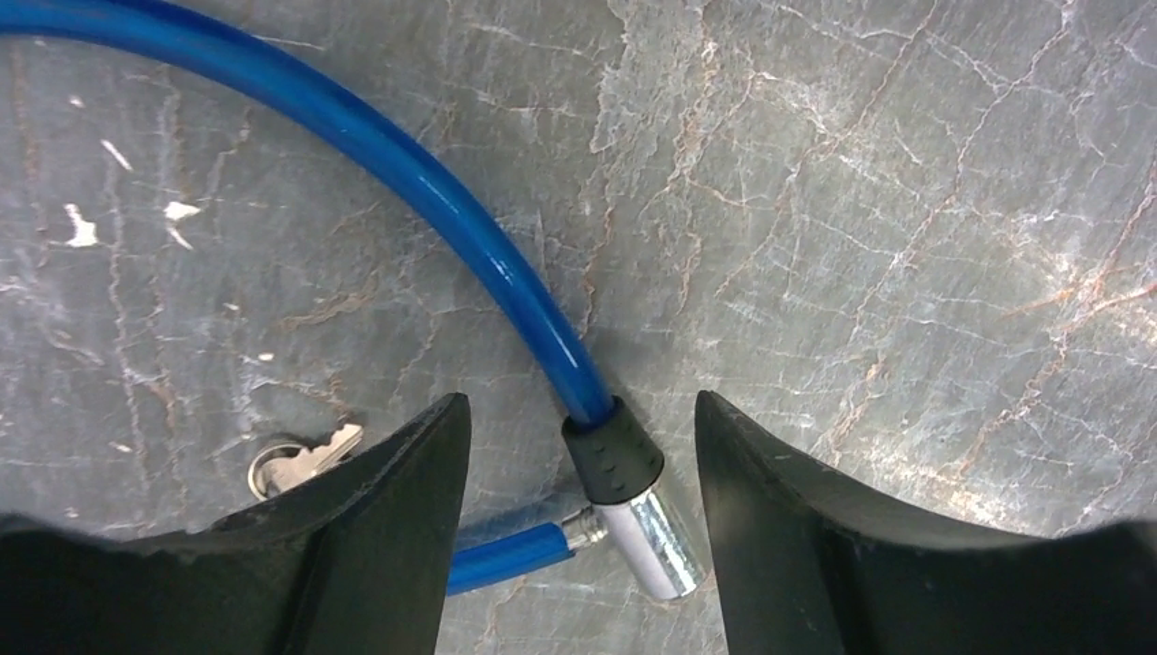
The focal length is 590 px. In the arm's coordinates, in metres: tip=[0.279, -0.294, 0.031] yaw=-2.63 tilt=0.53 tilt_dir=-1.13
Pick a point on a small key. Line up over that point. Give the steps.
Small key: pixel (291, 463)
Going straight down, the gripper lands at: (579, 393)
Gap right in the image ≈ -0.084 m
Gap up in the image ≈ -0.025 m
Image right, in the arm's axes = (cos(yaw), sin(yaw)) = (cos(-2.63), sin(-2.63)) = (-0.872, -0.490)
Image up, in the arm's axes = (-sin(yaw), cos(yaw)) = (0.490, -0.872)
Move = gap right × image right + gap up × image up = -0.084 × (-0.872, -0.490) + (-0.025) × (0.490, -0.872) = (0.061, 0.063) m
New position = tip + move = (0.279, -0.294) + (0.061, 0.063) = (0.340, -0.231) m
Distance to move = √(0.061² + 0.063²) = 0.088 m
Lined up before moving (within 0.02 m)? 0.088 ≥ 0.02, so no
